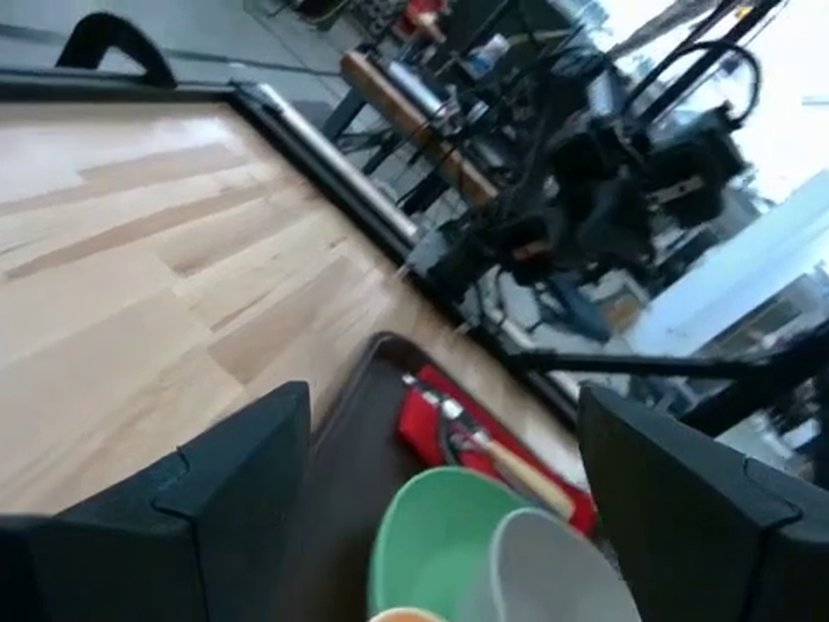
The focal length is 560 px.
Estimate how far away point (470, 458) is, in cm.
50.4
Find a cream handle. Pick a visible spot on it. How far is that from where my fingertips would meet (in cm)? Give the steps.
Where the fingertips would meet: pixel (452, 414), depth ≈ 11.0 cm
Cream handle: pixel (541, 484), depth ≈ 53.1 cm
Ahead = object depth − fingertip depth = 53.1 − 11.0 = 42.1 cm
Right of the fingertips ≈ 12.4 cm
Down from the fingertips ≈ 14.1 cm
Total distance = √(ahead² + right² + down²) = √(42.1² + 12.4² + 14.1²) = 46.1 cm
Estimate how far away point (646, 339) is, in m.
4.888
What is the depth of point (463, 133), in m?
1.741
